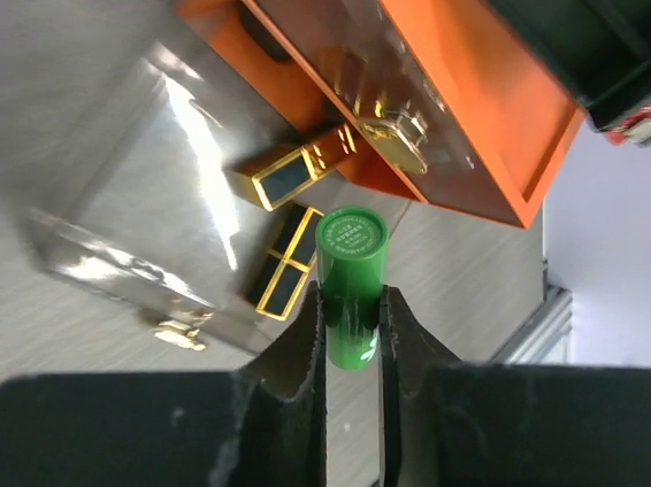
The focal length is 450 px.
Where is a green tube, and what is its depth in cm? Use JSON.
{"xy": [351, 261], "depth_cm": 10.9}
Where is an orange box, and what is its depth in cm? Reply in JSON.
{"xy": [460, 83], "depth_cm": 18.1}
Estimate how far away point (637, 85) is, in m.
0.15
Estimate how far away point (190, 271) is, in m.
0.28
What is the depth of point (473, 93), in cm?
18.9
